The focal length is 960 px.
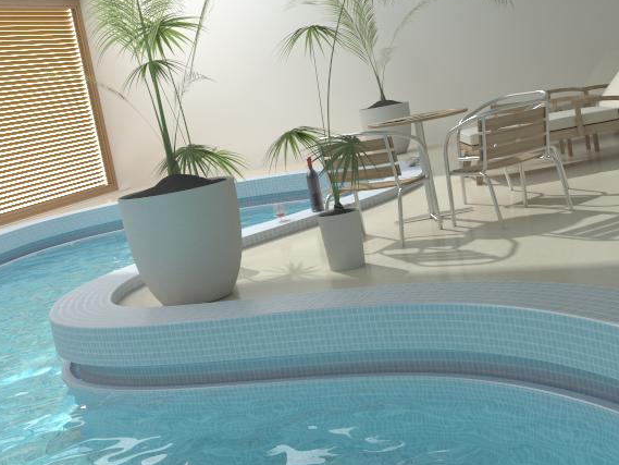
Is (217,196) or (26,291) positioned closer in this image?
(217,196)

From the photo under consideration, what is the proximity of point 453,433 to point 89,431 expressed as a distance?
170 cm

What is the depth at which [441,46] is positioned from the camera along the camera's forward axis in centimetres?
1299

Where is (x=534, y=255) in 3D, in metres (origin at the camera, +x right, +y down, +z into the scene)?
(1.17, 0.12, 5.00)

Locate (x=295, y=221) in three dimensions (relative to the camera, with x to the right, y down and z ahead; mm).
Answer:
(-108, -84, 7358)

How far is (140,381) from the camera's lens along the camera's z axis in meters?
4.89

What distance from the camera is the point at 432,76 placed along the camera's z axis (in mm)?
13115

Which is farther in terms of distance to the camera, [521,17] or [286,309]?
[521,17]

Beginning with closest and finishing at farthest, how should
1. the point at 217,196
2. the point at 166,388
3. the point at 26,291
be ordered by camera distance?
the point at 166,388 < the point at 217,196 < the point at 26,291

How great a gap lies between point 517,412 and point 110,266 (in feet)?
20.2

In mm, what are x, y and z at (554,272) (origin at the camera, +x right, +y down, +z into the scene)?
(1152, 189, 4548)

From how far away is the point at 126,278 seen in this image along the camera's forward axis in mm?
6150

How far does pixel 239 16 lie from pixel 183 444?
1082cm

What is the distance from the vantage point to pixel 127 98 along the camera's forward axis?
48.9 ft

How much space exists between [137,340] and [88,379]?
0.65 meters

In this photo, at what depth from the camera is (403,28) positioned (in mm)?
13125

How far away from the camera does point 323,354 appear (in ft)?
14.7

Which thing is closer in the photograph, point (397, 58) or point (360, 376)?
point (360, 376)

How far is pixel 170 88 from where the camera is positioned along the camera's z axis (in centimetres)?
1461

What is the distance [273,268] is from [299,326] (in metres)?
1.62

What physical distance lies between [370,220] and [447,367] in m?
3.09

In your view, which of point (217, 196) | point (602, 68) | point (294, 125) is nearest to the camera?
point (217, 196)

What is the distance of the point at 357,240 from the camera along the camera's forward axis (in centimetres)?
551
